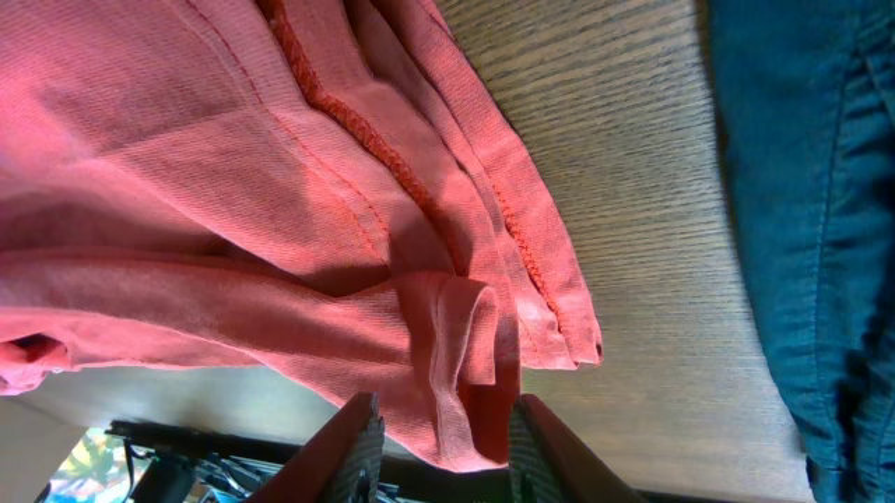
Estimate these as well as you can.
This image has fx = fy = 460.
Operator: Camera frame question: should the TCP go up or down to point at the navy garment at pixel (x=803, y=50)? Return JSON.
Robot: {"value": "up"}
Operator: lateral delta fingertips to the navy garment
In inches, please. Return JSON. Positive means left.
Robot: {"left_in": -2.4}
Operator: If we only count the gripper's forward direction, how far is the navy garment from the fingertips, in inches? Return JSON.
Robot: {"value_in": 0.4}
